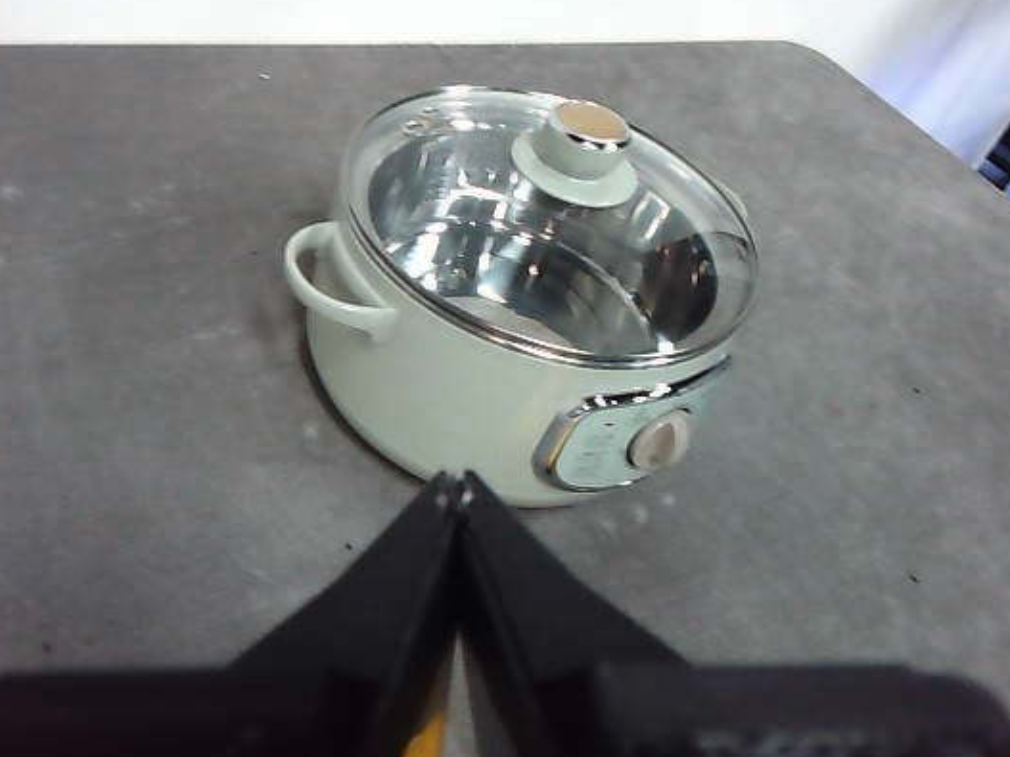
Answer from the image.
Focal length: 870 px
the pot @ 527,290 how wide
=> 217 mm
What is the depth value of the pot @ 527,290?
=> 581 mm
